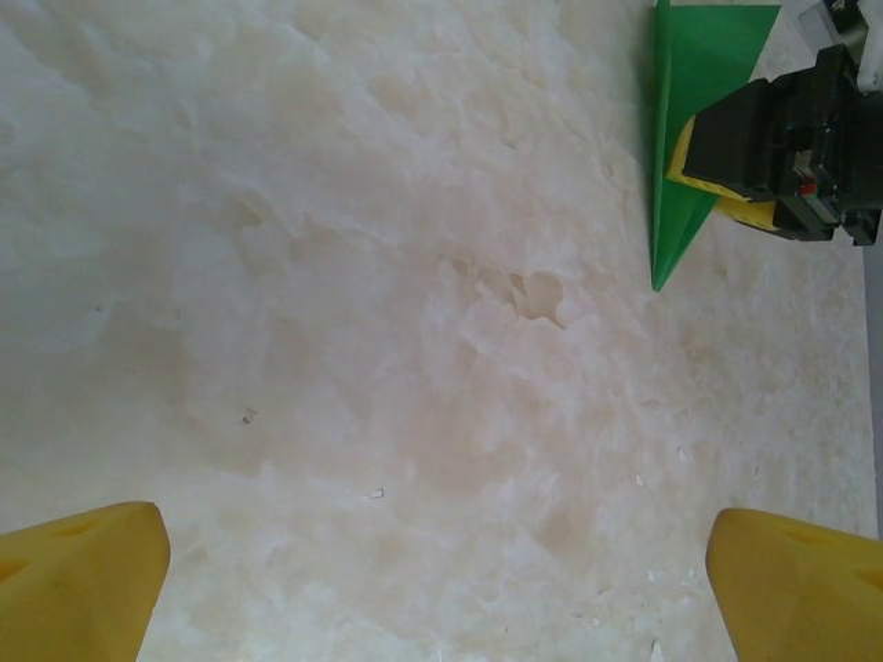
How far do you have to raise or lower the gripper, in its own frame, to point straight at the green paper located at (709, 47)? Measure in centimetres. Leave out the unit. Use signs: + is down. -> -8.7
How far ahead along the tool axis is the green paper from the TCP? Measure in centimetres. Leave out the unit. -> 33.7
You're trying to reach the green paper. Move left or right? -> right
